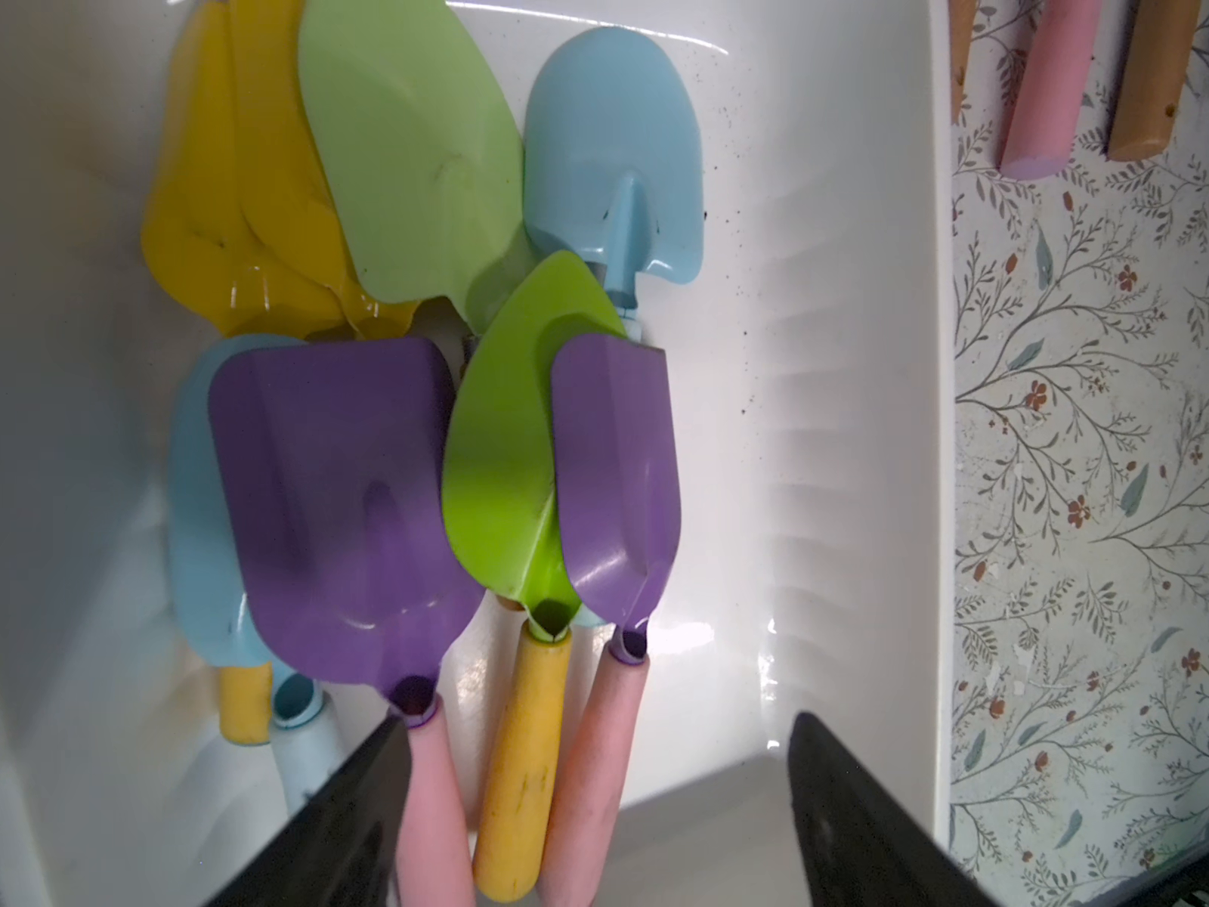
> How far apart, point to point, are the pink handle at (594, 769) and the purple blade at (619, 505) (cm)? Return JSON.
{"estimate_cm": 8.9}
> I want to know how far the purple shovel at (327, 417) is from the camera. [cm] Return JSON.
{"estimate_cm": 13.2}
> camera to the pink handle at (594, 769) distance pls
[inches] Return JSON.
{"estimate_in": 6.8}
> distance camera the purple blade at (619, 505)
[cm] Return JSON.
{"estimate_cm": 15.5}
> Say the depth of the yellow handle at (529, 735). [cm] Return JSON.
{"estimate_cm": 16.2}
